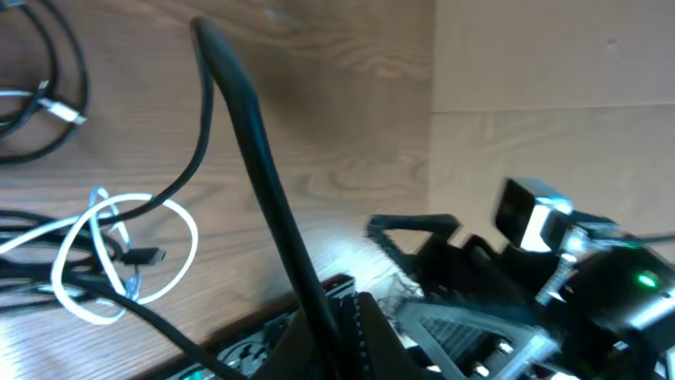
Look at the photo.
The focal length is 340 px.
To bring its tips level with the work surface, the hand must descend 13 inches.
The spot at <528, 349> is 14 inches above the work surface.
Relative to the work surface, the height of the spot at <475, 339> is 13 inches.
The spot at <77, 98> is 0 inches above the work surface.
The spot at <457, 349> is 13 inches above the work surface.
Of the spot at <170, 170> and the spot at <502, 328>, the spot at <502, 328> is higher.
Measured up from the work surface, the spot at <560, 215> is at 14 inches.
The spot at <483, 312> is 13 inches above the work surface.
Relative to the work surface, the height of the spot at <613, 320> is 16 inches.
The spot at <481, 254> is 12 inches above the work surface.
